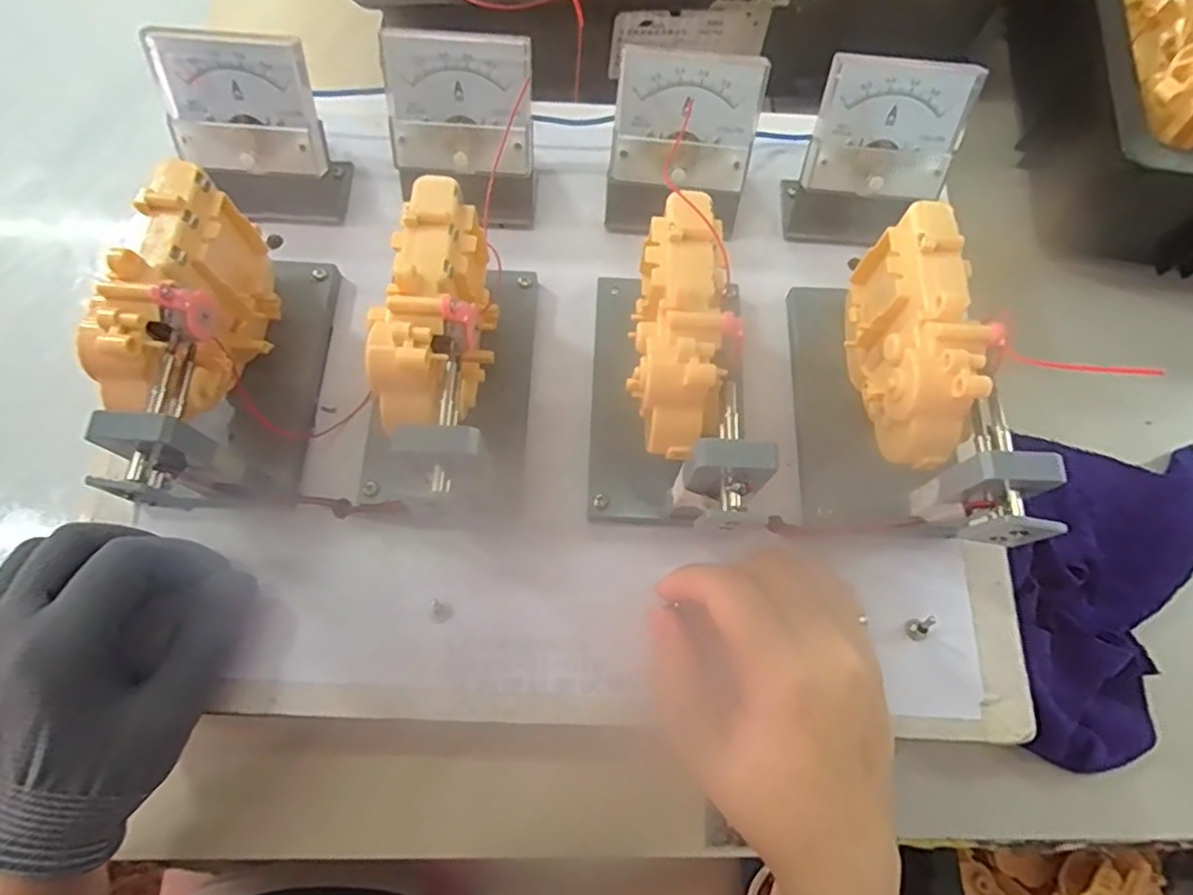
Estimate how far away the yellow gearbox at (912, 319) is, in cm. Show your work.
Edge pixels: (880, 237), (957, 448)
True size ~ 9.0 cm
Apparent size = sqrt((957 - 880)**2 + (448 - 237)**2) = 225 px
Focal length ~ 660 px
Depth = focal length * true size / apparent size = 660 * 9.0 / 225 = 26.4 cm
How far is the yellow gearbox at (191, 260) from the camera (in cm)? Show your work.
Edge pixels: (185, 161), (185, 419)
True size ~ 10.2 cm
Apparent size = 419 - 161 = 258 px
Depth = focal length * true size / apparent size = 660 * 10.2 / 258 = 26.1 cm
